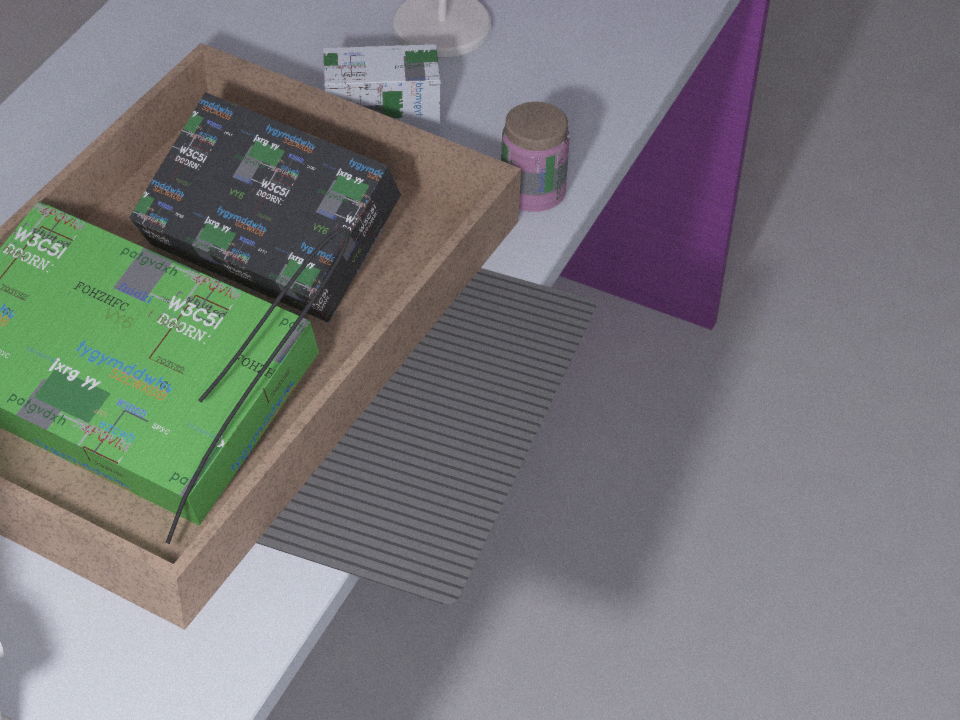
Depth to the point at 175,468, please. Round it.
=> It's 6ft away.
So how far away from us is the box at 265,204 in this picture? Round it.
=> Depth: 6ft.
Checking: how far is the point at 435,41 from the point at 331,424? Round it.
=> approx 2ft
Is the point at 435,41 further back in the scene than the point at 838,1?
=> no
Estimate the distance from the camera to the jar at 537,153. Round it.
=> Around 6ft.
